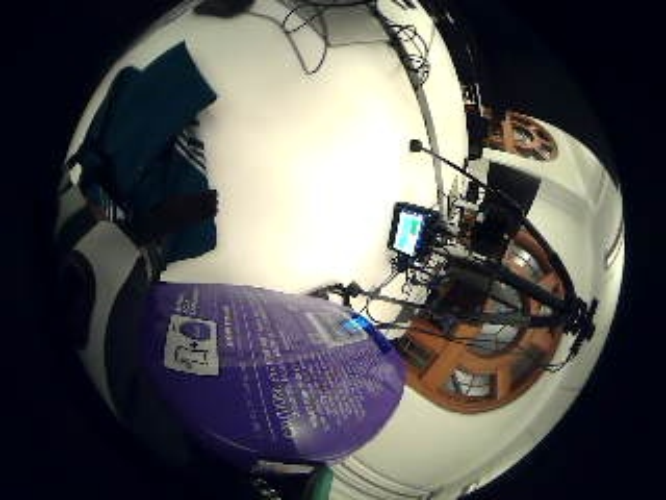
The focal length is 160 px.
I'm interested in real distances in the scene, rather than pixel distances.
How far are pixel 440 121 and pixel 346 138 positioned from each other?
1.343ft

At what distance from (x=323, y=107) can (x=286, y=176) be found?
121mm

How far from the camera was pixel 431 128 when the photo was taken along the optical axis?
360 millimetres

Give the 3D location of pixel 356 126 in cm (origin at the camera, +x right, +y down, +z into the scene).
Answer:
(3.3, -20.2, 23.6)

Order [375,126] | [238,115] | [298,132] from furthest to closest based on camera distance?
[375,126]
[298,132]
[238,115]

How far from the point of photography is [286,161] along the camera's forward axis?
18.9 centimetres

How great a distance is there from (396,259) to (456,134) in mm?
657

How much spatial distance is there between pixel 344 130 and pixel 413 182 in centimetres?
26.9

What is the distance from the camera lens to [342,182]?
10.21 inches

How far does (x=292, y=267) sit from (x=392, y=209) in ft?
0.896

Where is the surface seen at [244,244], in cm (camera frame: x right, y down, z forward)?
(-12.4, 0.5, 19.0)

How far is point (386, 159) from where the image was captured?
0.310 meters

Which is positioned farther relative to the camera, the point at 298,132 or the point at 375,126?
the point at 375,126

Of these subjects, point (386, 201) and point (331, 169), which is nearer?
point (331, 169)

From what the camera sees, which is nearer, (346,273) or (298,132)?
(298,132)

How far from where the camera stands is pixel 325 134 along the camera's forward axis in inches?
8.20

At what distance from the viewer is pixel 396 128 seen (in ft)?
0.982

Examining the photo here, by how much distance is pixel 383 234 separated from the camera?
38.3 centimetres

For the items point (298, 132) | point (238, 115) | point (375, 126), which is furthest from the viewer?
point (375, 126)

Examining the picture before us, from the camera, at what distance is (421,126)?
0.366 meters

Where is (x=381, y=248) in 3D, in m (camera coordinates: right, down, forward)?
(0.113, 0.021, 0.396)

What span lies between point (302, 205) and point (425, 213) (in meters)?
0.267

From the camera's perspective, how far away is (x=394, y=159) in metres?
0.326
